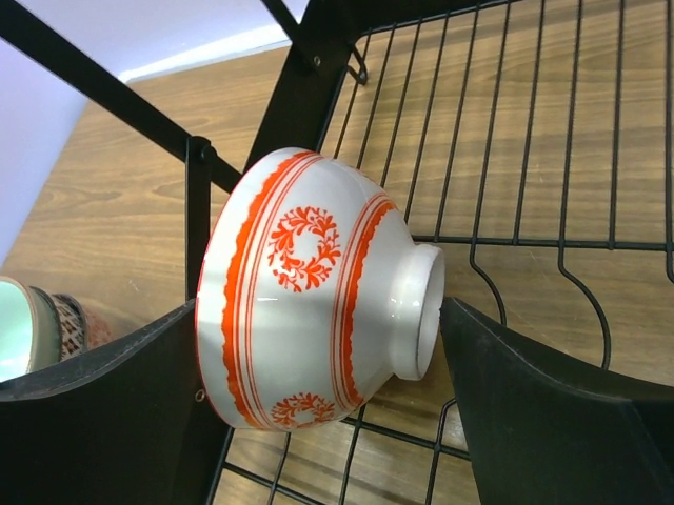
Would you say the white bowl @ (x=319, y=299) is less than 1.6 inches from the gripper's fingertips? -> Yes.
